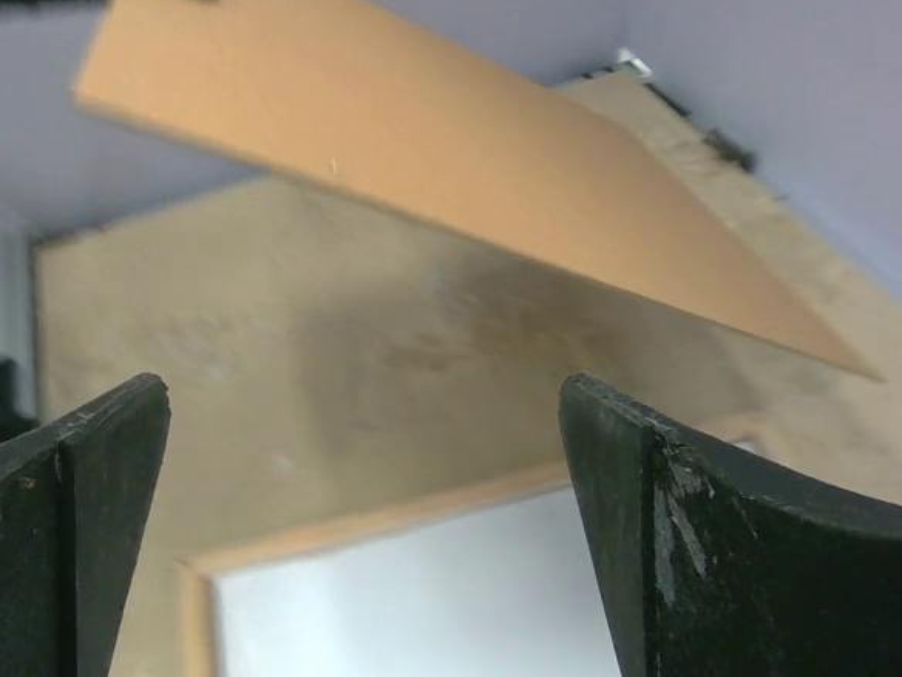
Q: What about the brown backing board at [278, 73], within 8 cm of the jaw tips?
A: No.
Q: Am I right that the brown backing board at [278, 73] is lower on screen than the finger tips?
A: No.
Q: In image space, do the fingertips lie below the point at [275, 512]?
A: No.
